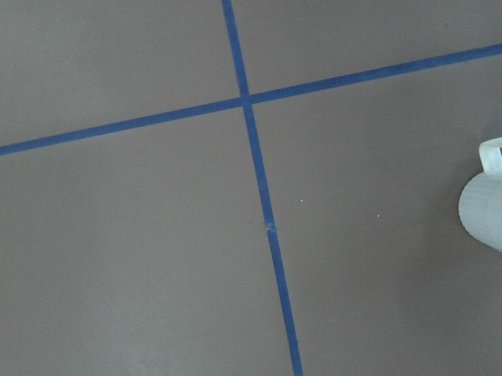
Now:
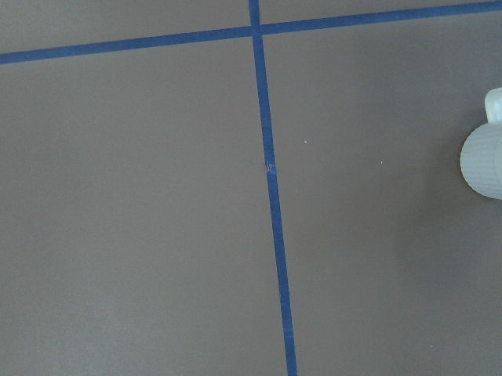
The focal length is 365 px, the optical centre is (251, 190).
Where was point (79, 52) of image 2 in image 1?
[91, 135]
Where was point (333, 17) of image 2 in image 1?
[319, 81]
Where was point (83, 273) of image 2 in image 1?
[110, 329]
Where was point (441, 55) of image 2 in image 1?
[432, 106]
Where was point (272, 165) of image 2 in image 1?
[272, 224]
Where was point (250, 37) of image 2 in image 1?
[241, 108]
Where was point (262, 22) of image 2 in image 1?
[250, 92]
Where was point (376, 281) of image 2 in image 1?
[380, 329]
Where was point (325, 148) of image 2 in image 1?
[320, 205]
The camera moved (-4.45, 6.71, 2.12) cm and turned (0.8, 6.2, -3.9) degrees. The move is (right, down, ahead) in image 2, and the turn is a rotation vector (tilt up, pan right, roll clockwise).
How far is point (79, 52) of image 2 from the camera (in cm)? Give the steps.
In image 1: (91, 135)
Lens distortion: small
Without the rotation = (91, 135) rotated by (-0.8, -6.2, 3.9) degrees = (46, 125)
Disparity in y = 125 - 52 = 73 px
Pixels from centre = 125 - 190 = -65 px
Depth = (focal length * move down - pixels from centre * move ahead) / disparity = (365 * 6.71 - (-65) * 2.12) / 73 = (2449.15 - (-137.8)) / 73 = 2586.95 / 73 = 35.4 cm
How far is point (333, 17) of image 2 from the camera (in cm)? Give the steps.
In image 1: (319, 81)
Lens distortion: small
Without the rotation = (319, 81) rotated by (-0.8, -6.2, 3.9) degrees = (286, 92)
Disparity in y = 92 - 17 = 75 px
Pixels from centre = 92 - 190 = -98 px
Depth = (focal length * move down - pixels from centre * move ahead) / disparity = (365 * 6.71 - (-98) * 2.12) / 75 = (2449.15 - (-207.76)) / 75 = 2656.91 / 75 = 35.4 cm
